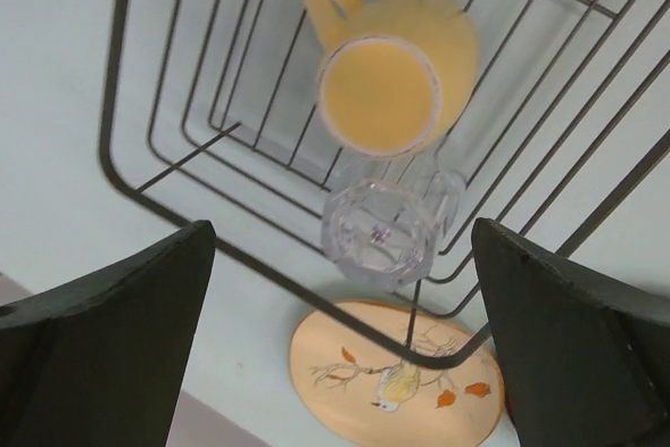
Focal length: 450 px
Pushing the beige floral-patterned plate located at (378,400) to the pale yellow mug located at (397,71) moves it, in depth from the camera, closer
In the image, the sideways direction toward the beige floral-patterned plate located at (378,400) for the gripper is right.
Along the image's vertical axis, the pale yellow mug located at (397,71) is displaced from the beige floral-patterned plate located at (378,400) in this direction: up.
